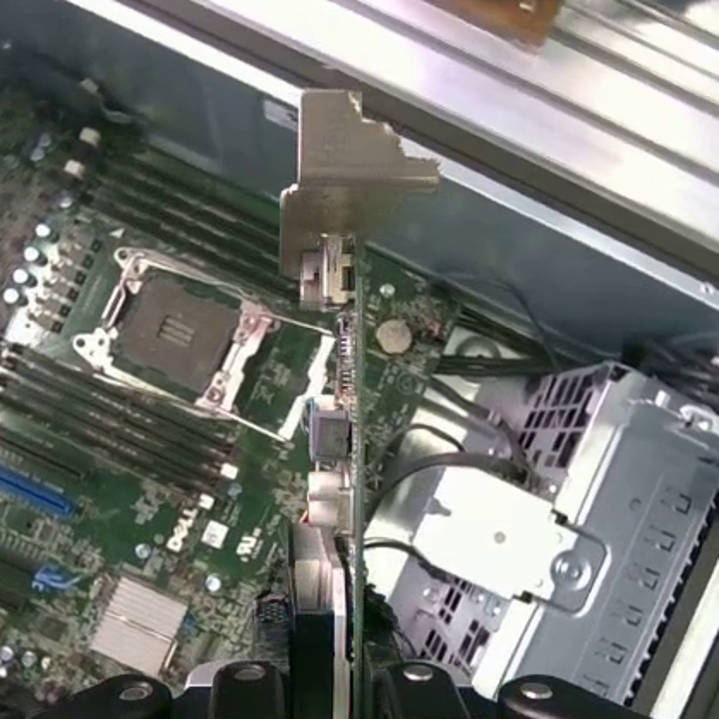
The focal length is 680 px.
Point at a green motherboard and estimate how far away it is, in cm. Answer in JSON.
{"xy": [93, 500], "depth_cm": 38.4}
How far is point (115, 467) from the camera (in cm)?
38.3
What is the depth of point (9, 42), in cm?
32.8
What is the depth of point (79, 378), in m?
0.38
